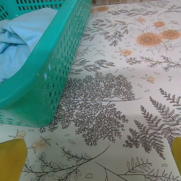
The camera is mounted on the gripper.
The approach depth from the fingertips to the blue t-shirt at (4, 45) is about 5.5 inches.
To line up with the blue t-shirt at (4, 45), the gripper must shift left.
